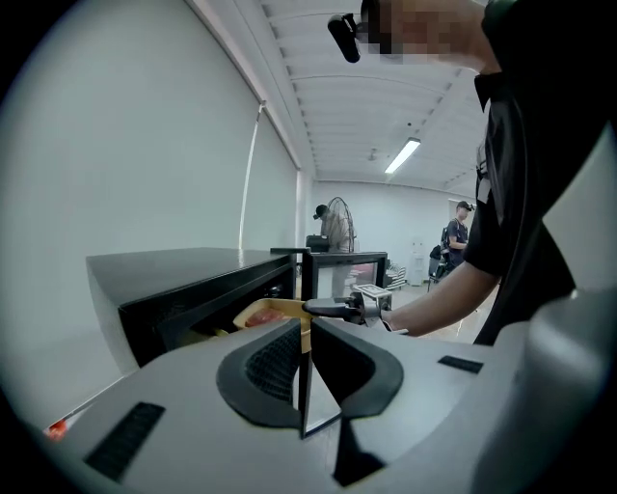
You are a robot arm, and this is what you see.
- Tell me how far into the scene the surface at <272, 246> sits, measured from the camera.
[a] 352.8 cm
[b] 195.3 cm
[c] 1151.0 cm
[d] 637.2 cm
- b
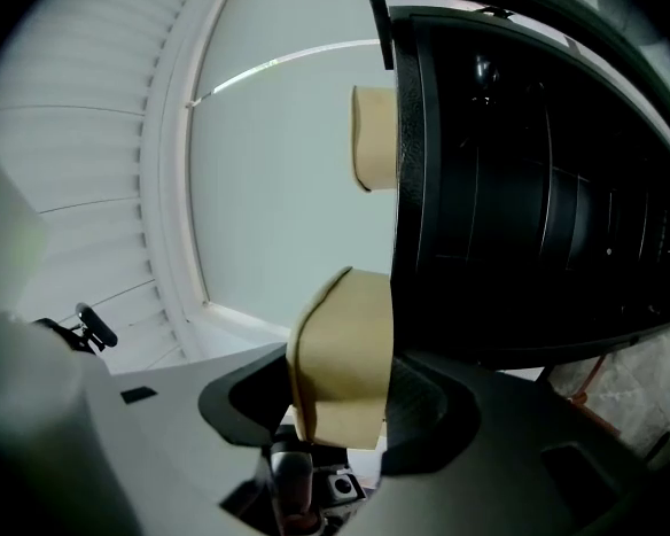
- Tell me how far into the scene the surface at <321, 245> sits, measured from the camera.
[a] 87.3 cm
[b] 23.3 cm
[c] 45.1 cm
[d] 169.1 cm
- a
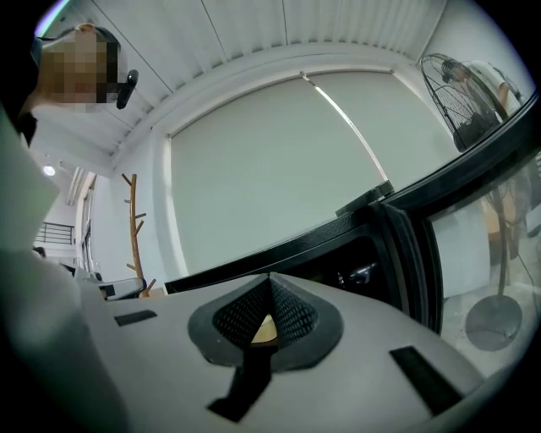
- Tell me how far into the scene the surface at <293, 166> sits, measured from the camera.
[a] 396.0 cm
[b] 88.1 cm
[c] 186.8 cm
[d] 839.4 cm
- b
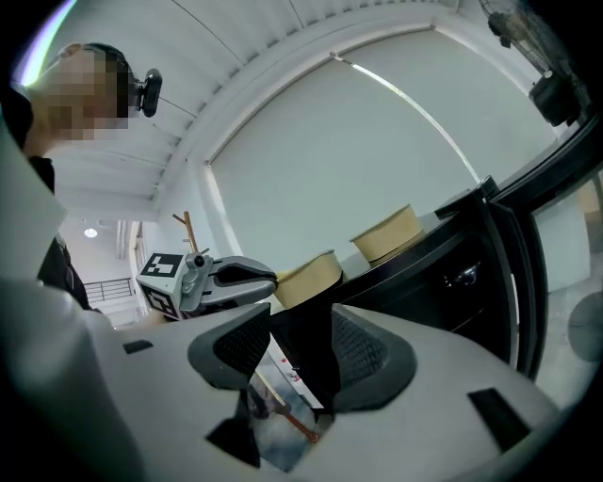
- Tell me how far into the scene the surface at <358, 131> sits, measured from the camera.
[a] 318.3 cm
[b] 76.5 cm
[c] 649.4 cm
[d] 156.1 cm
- b
